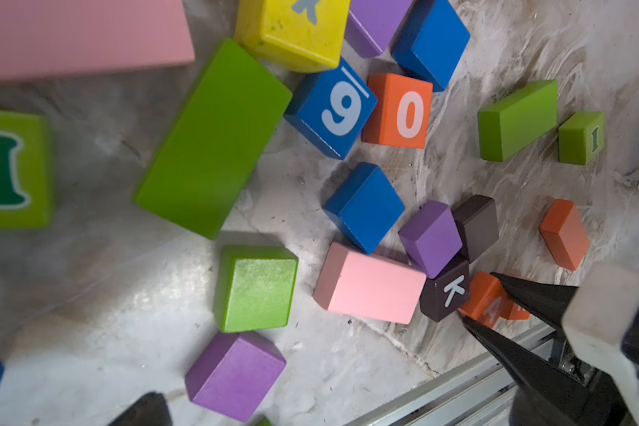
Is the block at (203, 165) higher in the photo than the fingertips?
Yes.
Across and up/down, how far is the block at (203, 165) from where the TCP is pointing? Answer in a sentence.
You'd go 1.9 inches to the left and 1.9 inches up.
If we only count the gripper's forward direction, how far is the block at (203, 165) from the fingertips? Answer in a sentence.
It's 2.0 inches.
